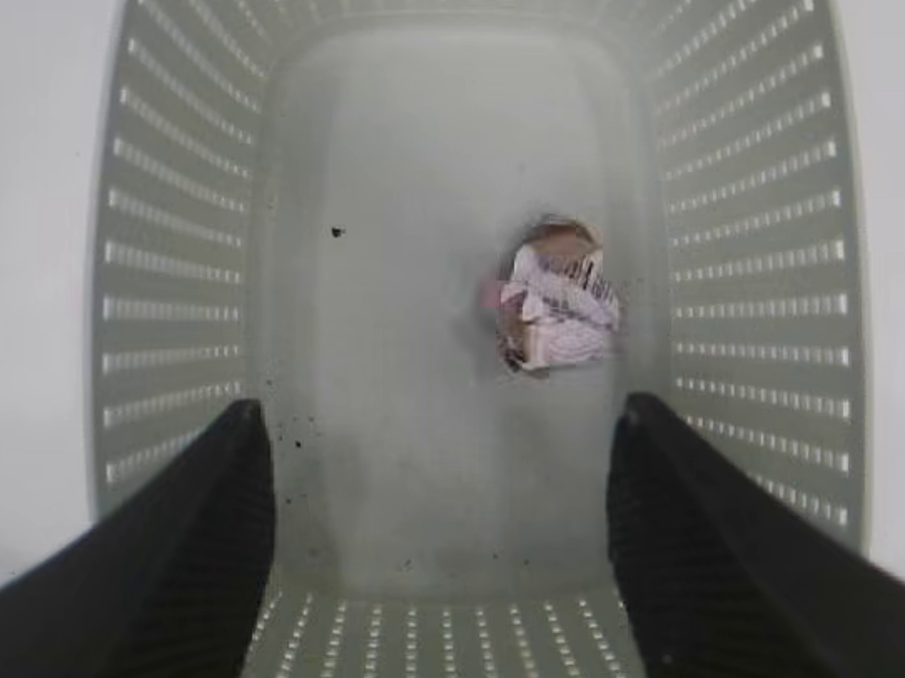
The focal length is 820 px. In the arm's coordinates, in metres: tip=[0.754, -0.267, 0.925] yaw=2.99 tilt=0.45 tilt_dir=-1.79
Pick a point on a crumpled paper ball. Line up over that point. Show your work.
Crumpled paper ball: pixel (558, 299)
Where the gripper would land: (416, 342)
Gap right in the image ≈ 0.040 m
Gap up in the image ≈ 0.013 m
Image right, in the arm's axes = (cos(yaw), sin(yaw)) = (cos(2.99), sin(2.99)) = (-0.989, 0.151)
Image up, in the arm's axes = (-sin(yaw), cos(yaw)) = (-0.151, -0.989)
Move = gap right × image right + gap up × image up = 0.040 × (-0.989, 0.151) + 0.013 × (-0.151, -0.989) = (-0.042, -0.007) m
New position = tip + move = (0.754, -0.267) + (-0.042, -0.007) = (0.712, -0.274) m
Length of the move = √((-0.042)² + (-0.007)²) = 0.043 m
Lined up before moving (within 0.02 m)? 0.043 ≥ 0.02, so no
